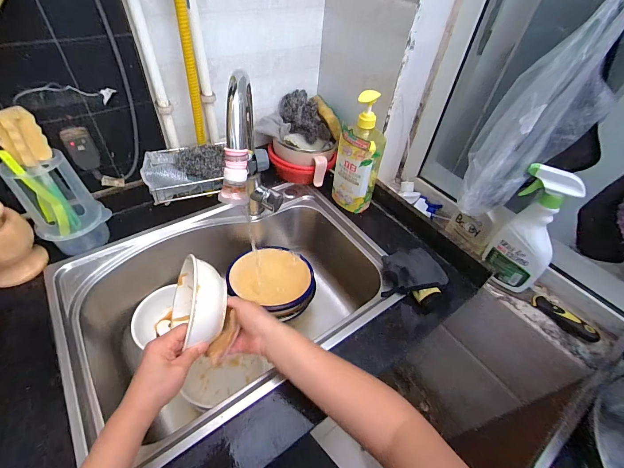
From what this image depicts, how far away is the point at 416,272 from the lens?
0.581 meters

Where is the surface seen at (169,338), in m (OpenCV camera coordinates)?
(-0.185, 0.136, 0.393)

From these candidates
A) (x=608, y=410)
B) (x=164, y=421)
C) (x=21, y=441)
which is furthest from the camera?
(x=21, y=441)

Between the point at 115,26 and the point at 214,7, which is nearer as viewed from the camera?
the point at 115,26

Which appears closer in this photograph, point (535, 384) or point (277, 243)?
point (535, 384)

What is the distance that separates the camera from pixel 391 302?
0.567m

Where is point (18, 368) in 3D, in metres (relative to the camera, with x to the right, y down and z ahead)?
(-0.673, 0.307, 0.694)

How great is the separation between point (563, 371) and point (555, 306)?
0.386 feet

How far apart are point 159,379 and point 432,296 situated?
0.465m

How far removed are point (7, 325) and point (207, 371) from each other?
0.468 meters

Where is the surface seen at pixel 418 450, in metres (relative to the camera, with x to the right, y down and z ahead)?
(0.114, 0.232, 0.325)

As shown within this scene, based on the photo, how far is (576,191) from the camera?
480 mm

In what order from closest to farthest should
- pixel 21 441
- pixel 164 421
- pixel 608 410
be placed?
pixel 608 410
pixel 164 421
pixel 21 441

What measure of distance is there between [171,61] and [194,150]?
176mm

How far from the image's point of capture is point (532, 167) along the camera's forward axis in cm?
49.9

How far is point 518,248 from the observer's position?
0.558m

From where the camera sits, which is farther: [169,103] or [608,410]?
[169,103]

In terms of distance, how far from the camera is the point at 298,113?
74.5 cm

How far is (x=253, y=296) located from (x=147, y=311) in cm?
24.0

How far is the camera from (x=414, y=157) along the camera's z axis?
77.5 cm

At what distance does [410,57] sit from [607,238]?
47.5 centimetres

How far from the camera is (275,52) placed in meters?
0.690

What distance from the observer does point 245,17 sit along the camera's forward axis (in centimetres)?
60.8
